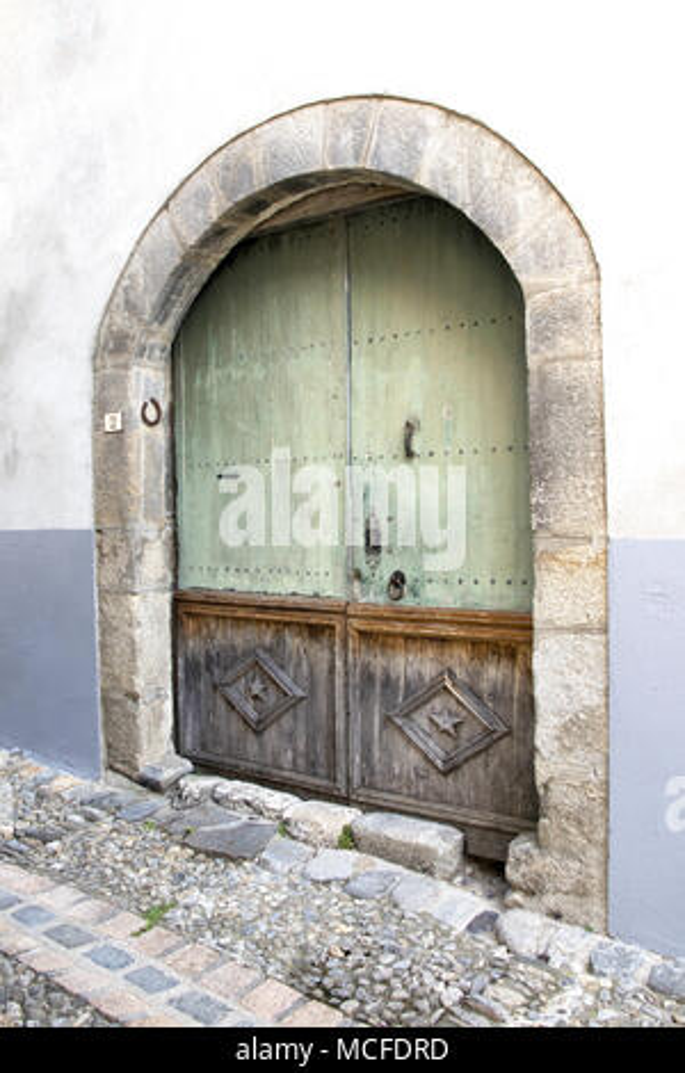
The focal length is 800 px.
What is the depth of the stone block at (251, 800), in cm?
325.3
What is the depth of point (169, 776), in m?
3.502
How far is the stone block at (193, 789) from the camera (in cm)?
338.5
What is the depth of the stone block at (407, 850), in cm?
283.6
